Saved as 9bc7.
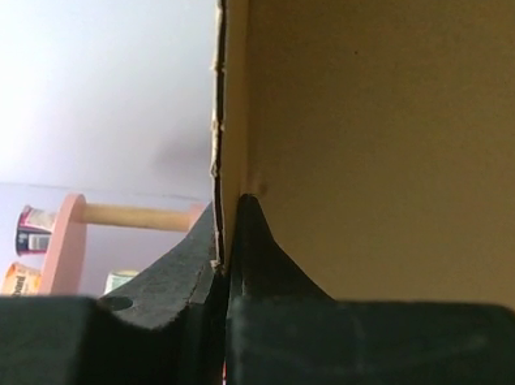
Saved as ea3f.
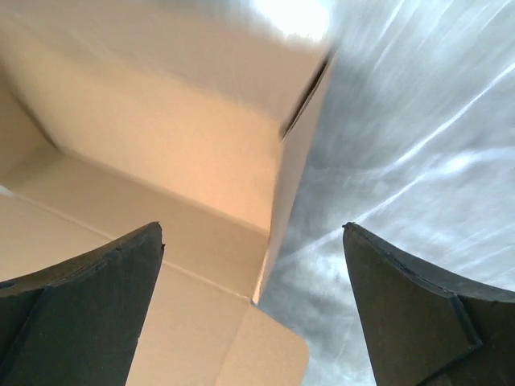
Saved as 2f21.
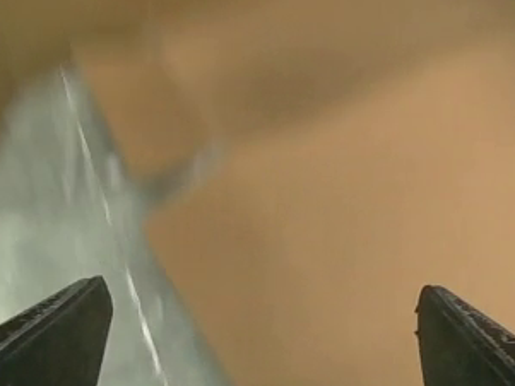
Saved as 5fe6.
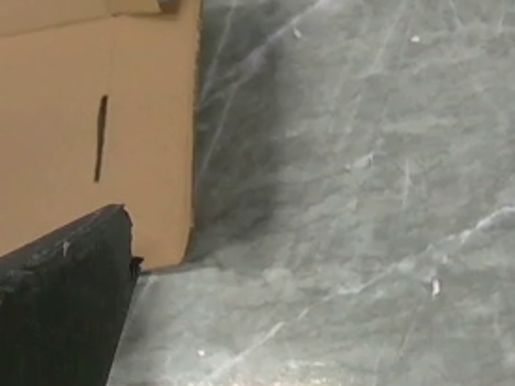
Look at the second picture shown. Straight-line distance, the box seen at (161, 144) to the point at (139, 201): 74 mm.
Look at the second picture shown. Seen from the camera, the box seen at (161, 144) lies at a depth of 249 mm.
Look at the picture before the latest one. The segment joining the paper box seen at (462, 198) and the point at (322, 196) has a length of 77 mm.
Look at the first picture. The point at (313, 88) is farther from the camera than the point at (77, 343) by 95 mm.
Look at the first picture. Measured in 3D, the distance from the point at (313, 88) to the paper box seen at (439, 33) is 34 mm.
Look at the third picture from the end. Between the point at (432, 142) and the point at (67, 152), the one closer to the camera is the point at (432, 142).
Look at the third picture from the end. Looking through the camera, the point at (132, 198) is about 295 mm away.
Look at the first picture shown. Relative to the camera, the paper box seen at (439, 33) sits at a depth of 125 mm.
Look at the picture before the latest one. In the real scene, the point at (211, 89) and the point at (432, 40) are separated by 129 mm, point to point.
